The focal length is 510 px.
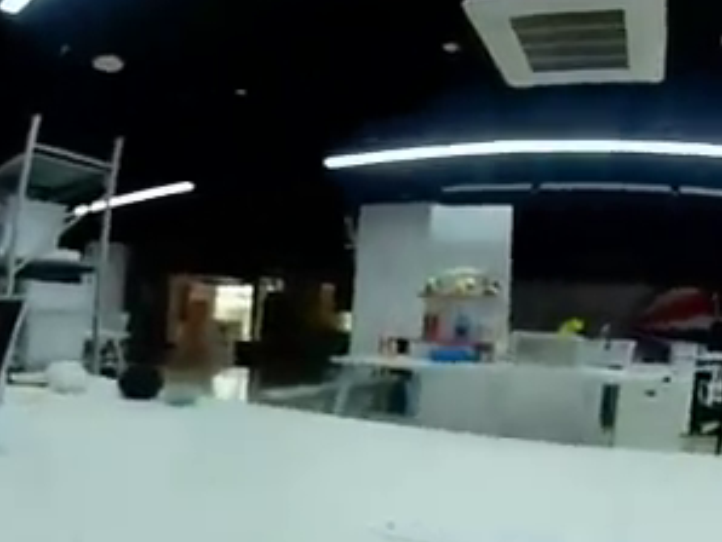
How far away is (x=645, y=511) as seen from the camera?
20.96 inches

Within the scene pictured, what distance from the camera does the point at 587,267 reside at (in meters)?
5.000

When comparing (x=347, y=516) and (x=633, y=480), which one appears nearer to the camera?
(x=347, y=516)

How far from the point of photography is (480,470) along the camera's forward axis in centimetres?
76.4

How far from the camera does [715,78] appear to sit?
2371 mm

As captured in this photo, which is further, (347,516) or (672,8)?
(672,8)

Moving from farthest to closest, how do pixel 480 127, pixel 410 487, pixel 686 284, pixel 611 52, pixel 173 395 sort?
pixel 686 284
pixel 480 127
pixel 611 52
pixel 173 395
pixel 410 487

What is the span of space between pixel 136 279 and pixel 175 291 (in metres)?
0.497

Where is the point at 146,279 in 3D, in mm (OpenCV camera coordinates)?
(-2427, 42, 5458)

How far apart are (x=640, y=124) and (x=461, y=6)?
5.975 feet

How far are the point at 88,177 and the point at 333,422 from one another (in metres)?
2.375

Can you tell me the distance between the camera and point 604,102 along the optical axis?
3035 mm

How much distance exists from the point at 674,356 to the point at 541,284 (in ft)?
5.340

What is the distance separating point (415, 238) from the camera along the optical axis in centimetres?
575.1

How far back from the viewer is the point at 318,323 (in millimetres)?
5638

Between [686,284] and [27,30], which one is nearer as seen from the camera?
[27,30]

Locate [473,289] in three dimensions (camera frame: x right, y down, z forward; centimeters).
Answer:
(92.1, 14.0, 412.9)

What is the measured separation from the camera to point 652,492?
2.009 ft

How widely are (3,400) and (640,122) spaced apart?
385.0cm

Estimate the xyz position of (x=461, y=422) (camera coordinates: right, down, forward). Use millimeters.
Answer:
(238, 357, 1161)

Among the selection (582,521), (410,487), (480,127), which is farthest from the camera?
(480,127)

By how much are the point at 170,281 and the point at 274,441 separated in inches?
197.40

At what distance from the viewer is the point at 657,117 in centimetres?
304.0
